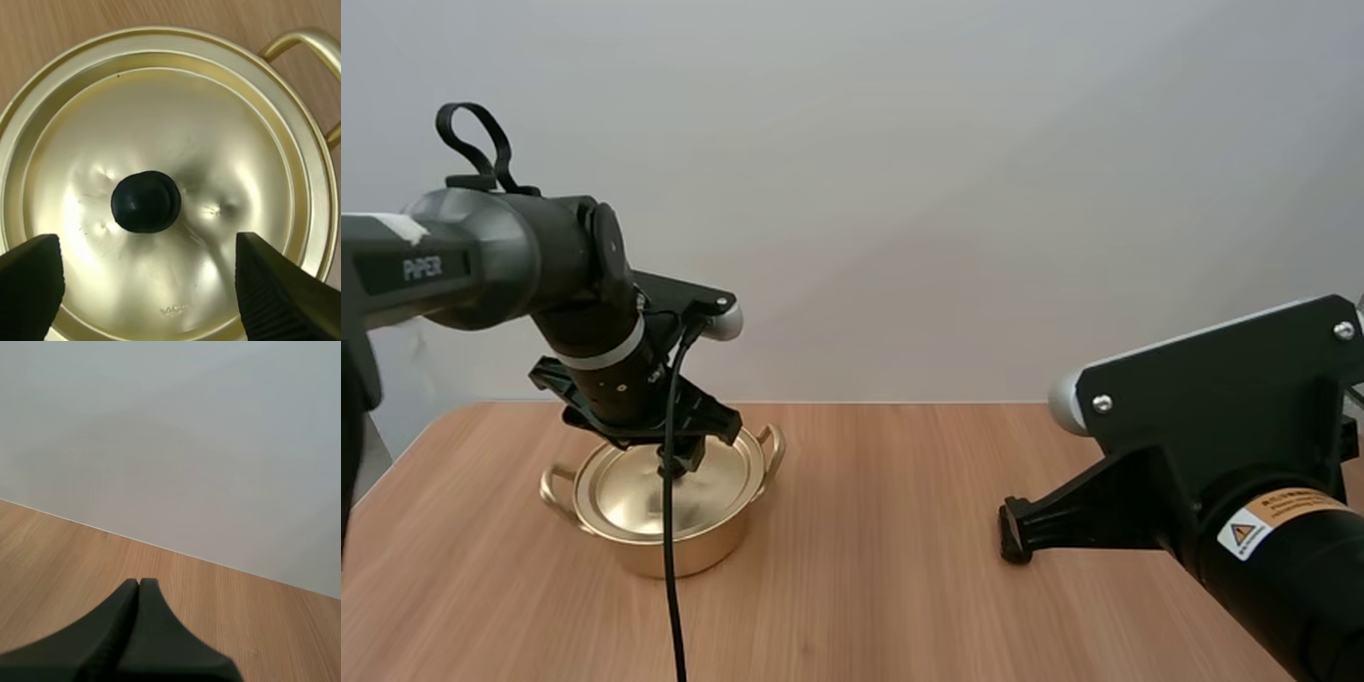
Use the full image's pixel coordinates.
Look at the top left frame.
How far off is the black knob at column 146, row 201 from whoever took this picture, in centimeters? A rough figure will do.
14
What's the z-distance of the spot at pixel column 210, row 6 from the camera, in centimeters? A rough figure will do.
24
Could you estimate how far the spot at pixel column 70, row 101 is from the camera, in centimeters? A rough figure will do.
18
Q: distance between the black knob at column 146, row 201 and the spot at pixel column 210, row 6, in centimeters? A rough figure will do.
16
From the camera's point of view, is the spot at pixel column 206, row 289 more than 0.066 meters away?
yes
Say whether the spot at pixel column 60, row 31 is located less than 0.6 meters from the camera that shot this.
yes
